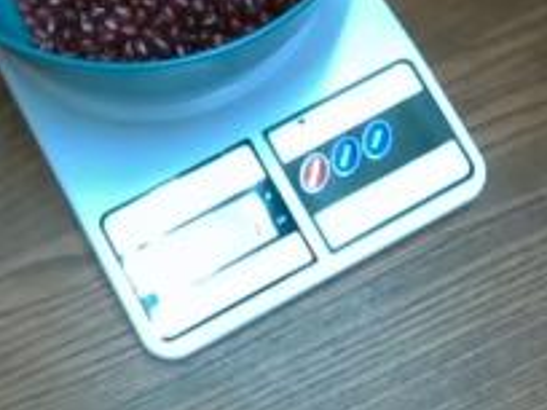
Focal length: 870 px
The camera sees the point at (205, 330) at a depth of 13 in.
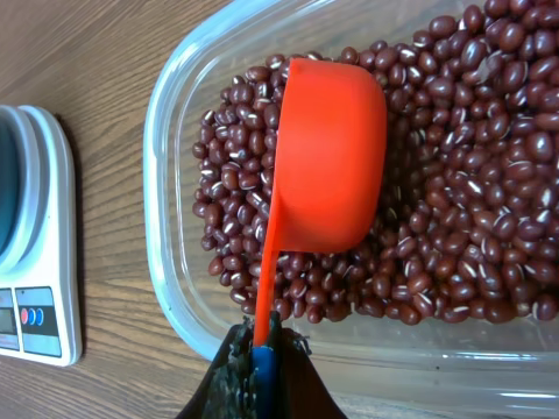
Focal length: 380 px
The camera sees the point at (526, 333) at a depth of 4 in.
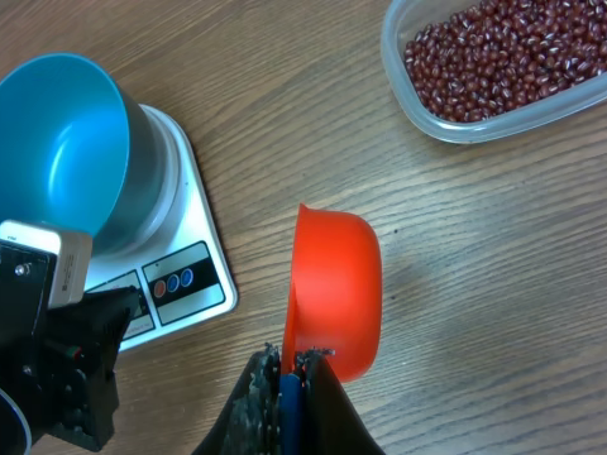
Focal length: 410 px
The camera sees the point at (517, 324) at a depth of 11 in.
